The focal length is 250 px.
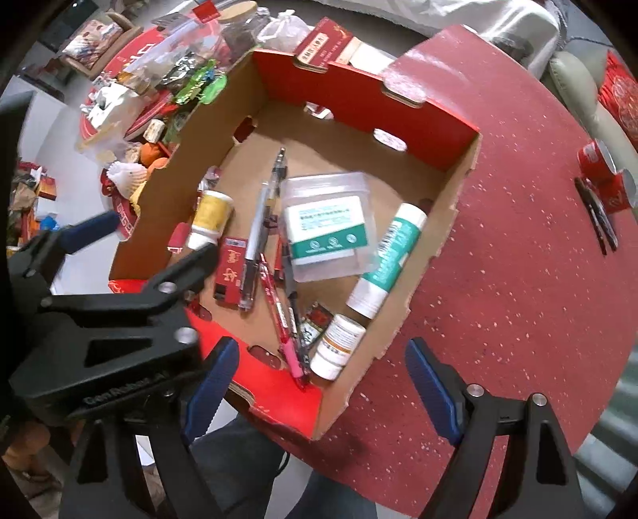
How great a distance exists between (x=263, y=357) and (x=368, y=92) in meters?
0.283

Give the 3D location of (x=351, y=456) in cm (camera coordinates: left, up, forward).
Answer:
(-3.7, -22.2, 23.6)

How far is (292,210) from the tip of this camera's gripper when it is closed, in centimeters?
9.2

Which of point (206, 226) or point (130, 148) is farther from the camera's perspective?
point (130, 148)

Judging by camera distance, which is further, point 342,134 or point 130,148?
point 130,148

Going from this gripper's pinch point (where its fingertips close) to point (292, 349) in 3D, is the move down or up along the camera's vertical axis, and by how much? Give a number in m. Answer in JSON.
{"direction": "down", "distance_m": 0.034}

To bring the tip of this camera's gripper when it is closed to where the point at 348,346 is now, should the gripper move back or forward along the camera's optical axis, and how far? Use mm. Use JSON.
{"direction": "forward", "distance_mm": 81}

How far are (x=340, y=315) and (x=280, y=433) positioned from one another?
0.547 feet

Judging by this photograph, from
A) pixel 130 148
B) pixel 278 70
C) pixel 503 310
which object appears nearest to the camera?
pixel 278 70

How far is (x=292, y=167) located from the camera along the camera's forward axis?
0.818 ft

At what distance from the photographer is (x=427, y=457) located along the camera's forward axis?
0.737 ft

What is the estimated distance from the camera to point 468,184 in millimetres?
232

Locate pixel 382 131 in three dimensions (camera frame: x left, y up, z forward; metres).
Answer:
(-0.069, 0.161, 0.242)

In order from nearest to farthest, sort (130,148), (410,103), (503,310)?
(410,103) < (503,310) < (130,148)

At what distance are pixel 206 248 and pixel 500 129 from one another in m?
0.372

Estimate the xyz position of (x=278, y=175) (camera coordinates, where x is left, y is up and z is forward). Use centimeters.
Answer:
(4.5, 10.4, 24.5)

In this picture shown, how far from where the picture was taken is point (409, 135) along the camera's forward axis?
209 millimetres

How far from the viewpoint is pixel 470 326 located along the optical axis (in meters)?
0.227

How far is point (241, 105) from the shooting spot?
0.741 ft

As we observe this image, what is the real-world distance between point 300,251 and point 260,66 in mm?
219

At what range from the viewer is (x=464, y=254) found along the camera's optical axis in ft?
0.758

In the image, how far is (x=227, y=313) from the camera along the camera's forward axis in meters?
0.251

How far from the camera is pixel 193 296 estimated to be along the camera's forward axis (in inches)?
3.98

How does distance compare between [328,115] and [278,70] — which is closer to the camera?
[278,70]

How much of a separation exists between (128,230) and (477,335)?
2.508 feet

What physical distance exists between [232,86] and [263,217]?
6.00 inches

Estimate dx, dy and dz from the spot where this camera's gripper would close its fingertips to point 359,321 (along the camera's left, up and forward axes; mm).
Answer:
(-36, -11, 106)
